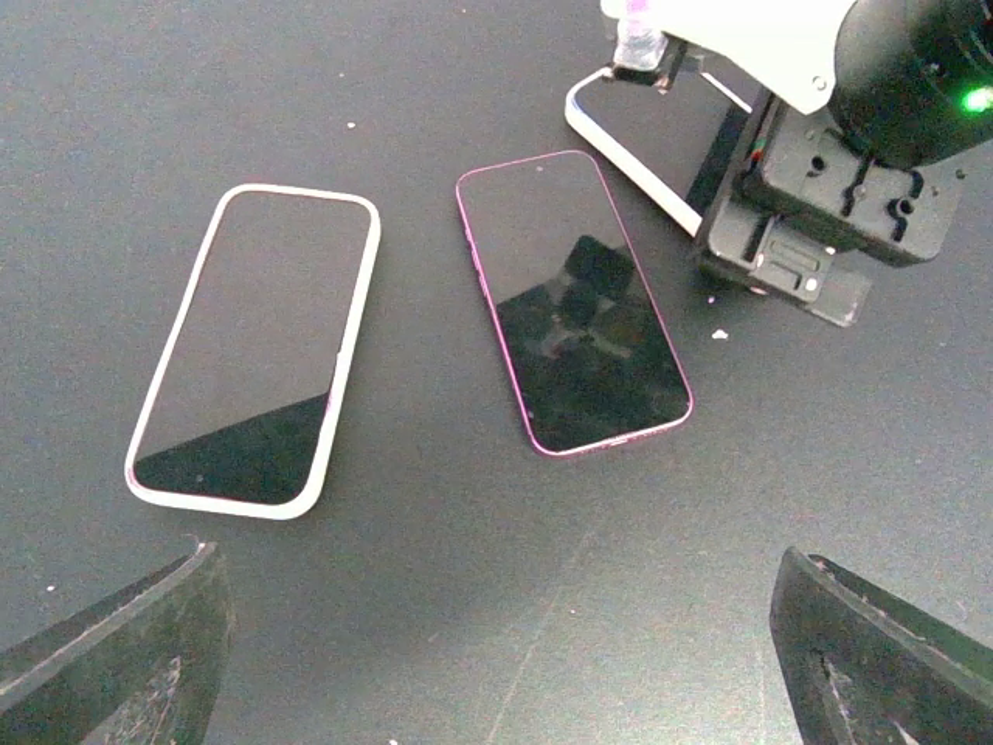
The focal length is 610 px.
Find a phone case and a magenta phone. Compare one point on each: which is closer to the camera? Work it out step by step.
Phone case: pixel (301, 503), depth ≈ 23.2 cm
Magenta phone: pixel (598, 381), depth ≈ 25.8 cm
Comparison: 23.2 < 25.8
Closer: phone case
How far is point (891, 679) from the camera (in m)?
0.066
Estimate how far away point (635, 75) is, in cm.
20.6
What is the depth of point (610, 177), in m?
0.309
